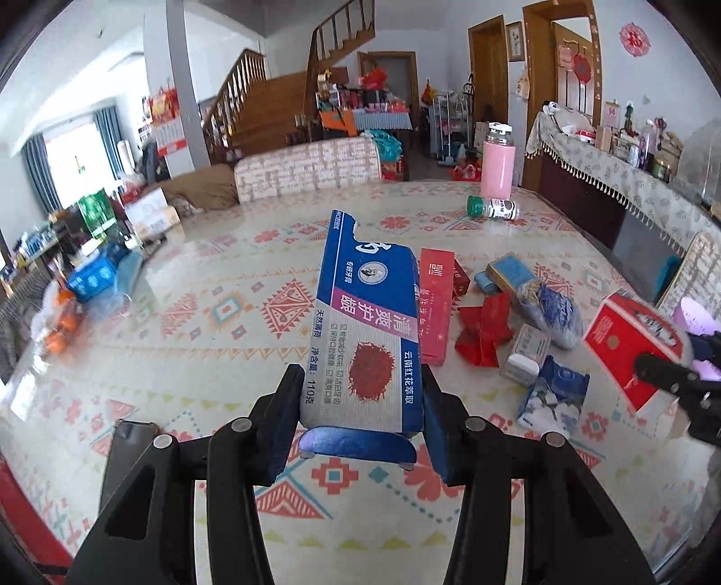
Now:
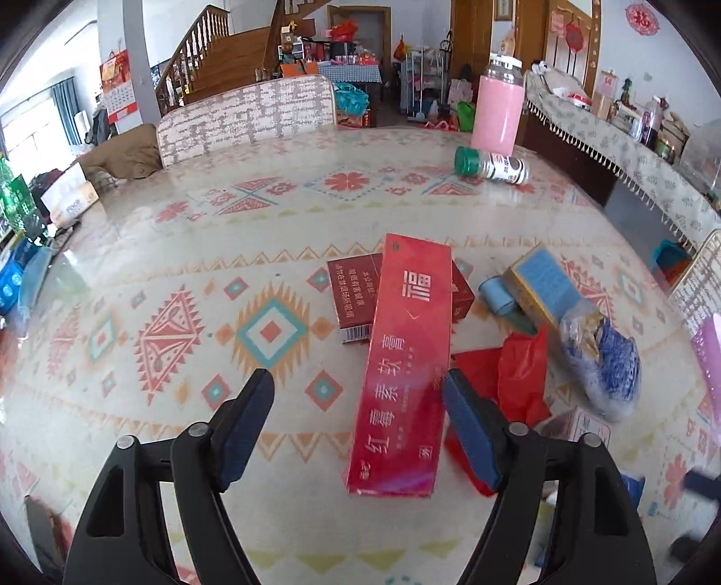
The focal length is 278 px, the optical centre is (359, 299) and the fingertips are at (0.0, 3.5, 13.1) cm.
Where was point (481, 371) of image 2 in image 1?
[472, 317]
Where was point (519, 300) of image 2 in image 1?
[496, 283]
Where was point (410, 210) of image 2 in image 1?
[436, 240]
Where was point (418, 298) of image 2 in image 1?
[436, 274]
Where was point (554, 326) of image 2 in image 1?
[514, 291]
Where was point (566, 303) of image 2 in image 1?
[523, 280]
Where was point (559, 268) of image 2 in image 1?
[522, 265]
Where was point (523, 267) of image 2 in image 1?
[497, 263]
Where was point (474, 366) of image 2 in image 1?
[468, 314]
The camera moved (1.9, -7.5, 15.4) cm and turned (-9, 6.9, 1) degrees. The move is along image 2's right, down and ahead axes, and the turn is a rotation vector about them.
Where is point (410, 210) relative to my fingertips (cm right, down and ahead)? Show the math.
In image 1: (436, 240)
Lens distortion: small
Corrected for the turn = (436, 240) rotated by (9, -6.9, -1) degrees = (402, 193)
Shift in y = 193 − 210 = -17 px
Pixels from centre = 193 − 299 = -106 px
Depth = (focal length × move down − pixels from centre × move ahead) ÷ shift = (278 × (-7.5) − (-106) × 15.4) ÷ (-17) = (-2085 − (-1632.4)) ÷ (-17) = -452.6 ÷ (-17) = 26.6 cm
Right of the camera ≈ 5.2 cm
Down from the camera ≈ -8.9 cm
From the fingertips = (right, down, depth) − fingertips = (5.2, -8.9, 26.6) − (0.0, 3.5, 13.1) = (5.2, -12.4, 13.5) cm
Would the fingertips close on that exact spot? no
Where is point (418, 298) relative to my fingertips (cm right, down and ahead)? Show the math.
In image 1: (436, 274)
Lens distortion: small
Corrected for the turn = (436, 274) rotated by (9, -6.9, -1) degrees = (402, 229)
Shift in y = 229 − 298 = -69 px
Pixels from centre = 229 − 299 = -70 px
Depth = (focal length × move down − pixels from centre × move ahead) ÷ shift = (278 × (-7.5) − (-70) × 15.4) ÷ (-69) = (-2085 − (-1078)) ÷ (-69) = -1007 ÷ (-69) = 14.6 cm
Right of the camera = (x − centre x) × depth ÷ focal length = (418 − 359) × 14.6 ÷ 278 = 3.1 cm
Down from the camera = (y − centre y) × depth ÷ focal length = (298 − 299) × 14.6 ÷ 278 = -0.1 cm
From the fingertips = (right, down, depth) − fingertips = (3.1, -0.1, 14.6) − (0.0, 3.5, 13.1) = (3.1, -3.6, 1.5) cm
Would the fingertips close on that exact spot? no
